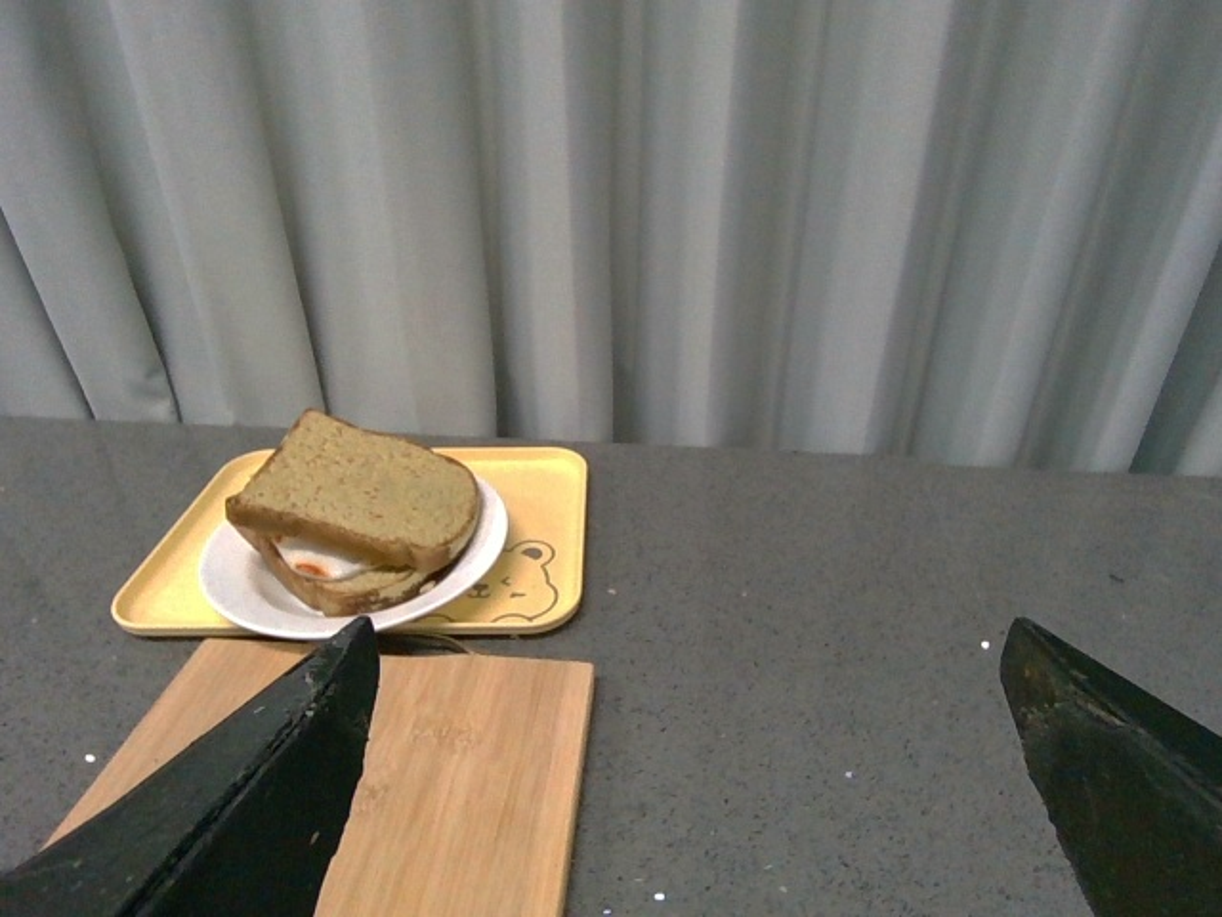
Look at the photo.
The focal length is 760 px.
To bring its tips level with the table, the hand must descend 0.272 meters.
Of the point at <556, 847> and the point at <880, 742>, the point at <880, 742> is lower.
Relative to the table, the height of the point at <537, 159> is 0.249 meters.
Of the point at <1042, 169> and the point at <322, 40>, the point at <322, 40> is higher.
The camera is 0.343 meters above the table.
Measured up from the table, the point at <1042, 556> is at 0.000 meters.
